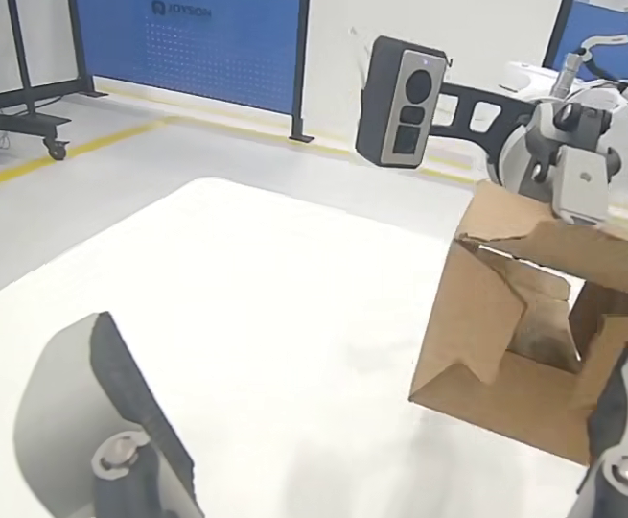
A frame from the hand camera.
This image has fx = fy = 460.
Distance of the surface at (407,196) from the lens? 262.1 cm
Work out which of the surface at (99,106) and the surface at (322,517) is closer to the camera. the surface at (322,517)
How far is the surface at (183,102) from where the picture was taken? 353.4 cm
In terms of distance to the camera, which is greater: the surface at (83,482) or the surface at (415,261)? the surface at (415,261)
What depth does the camera see the surface at (425,506) at? 27.6 cm
how far between the surface at (183,102) and the surface at (83,482) 372.8 cm
Length of the straight line joining the surface at (99,106) and the surface at (425,506)? 362.5 cm
